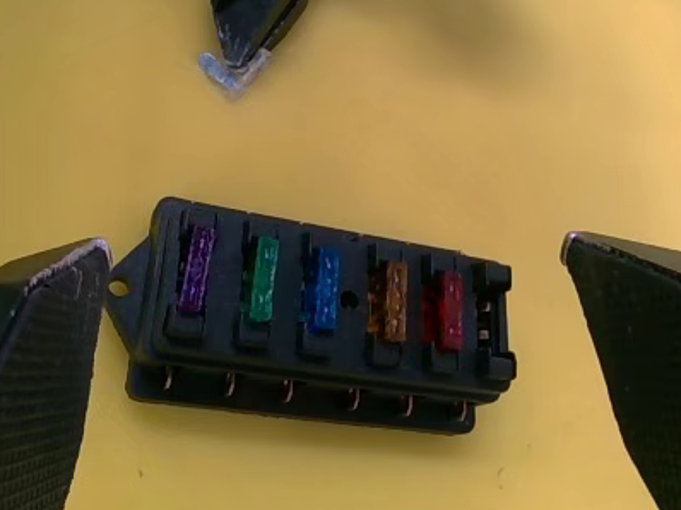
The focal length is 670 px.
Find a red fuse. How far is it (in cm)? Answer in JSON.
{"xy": [447, 338], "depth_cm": 17.2}
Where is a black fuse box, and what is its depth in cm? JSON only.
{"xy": [242, 312], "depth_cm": 16.1}
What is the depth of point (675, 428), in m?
0.076
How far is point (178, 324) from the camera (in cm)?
15.6
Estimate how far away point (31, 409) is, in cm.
7.2
